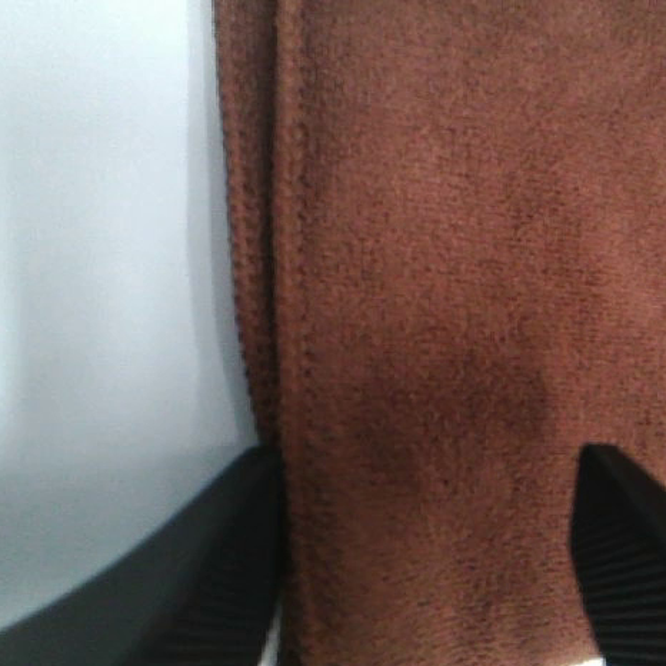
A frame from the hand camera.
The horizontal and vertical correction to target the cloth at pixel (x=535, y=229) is 24 mm to the right and 36 mm up.
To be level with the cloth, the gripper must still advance 43 mm.
